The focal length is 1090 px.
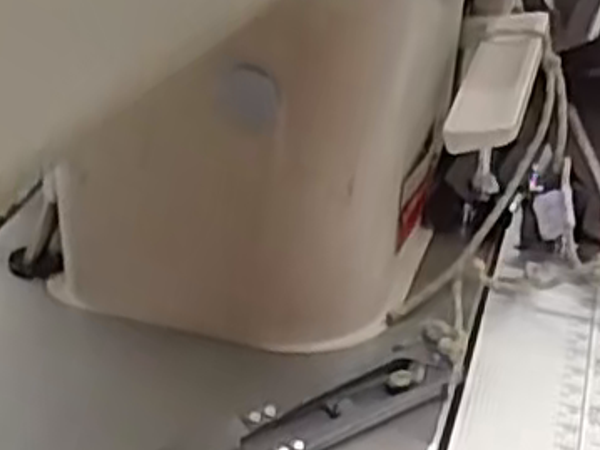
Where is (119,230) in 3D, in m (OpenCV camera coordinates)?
(-0.057, 0.002, 0.357)

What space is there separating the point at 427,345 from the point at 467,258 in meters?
0.057

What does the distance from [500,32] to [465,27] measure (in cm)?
2.4

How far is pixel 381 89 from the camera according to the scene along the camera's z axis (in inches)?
15.23

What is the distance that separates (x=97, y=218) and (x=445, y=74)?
0.491ft

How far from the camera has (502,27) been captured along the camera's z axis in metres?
0.416

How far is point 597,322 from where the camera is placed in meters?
0.381

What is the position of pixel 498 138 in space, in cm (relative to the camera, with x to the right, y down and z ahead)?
(6.4, -2.8, 35.1)

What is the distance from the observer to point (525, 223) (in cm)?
42.8

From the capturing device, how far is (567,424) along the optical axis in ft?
1.094

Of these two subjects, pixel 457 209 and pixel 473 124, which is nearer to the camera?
pixel 473 124

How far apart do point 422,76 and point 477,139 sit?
66 millimetres

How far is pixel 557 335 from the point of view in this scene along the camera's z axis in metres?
0.379

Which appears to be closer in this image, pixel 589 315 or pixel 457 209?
pixel 589 315

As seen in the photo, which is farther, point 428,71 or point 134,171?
point 428,71

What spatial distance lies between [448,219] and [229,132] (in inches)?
5.27

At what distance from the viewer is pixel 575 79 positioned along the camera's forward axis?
1.694ft

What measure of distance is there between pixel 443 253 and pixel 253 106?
0.128 metres

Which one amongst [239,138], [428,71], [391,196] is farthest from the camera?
[428,71]

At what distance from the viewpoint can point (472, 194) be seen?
42.1 cm

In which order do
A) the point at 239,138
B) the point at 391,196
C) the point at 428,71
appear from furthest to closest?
the point at 428,71, the point at 391,196, the point at 239,138

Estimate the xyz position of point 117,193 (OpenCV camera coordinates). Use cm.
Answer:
(-5.7, -1.0, 35.0)

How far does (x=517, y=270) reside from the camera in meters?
0.407
